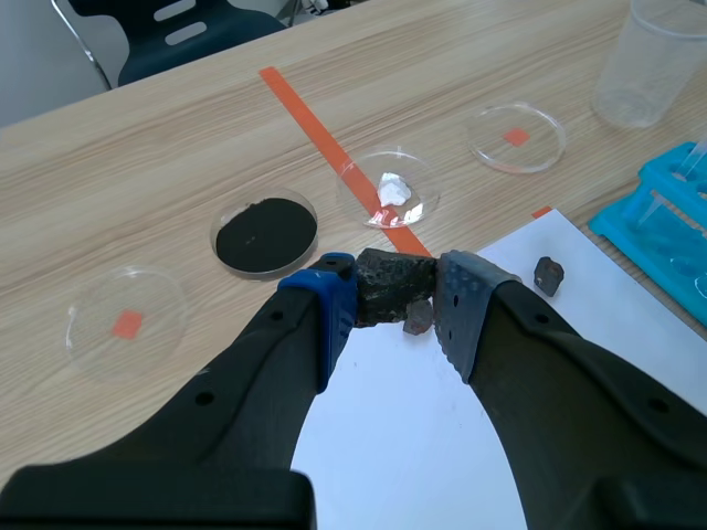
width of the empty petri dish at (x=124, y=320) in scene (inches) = 4
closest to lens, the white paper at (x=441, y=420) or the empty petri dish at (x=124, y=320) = white paper
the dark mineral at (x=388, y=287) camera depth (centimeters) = 15
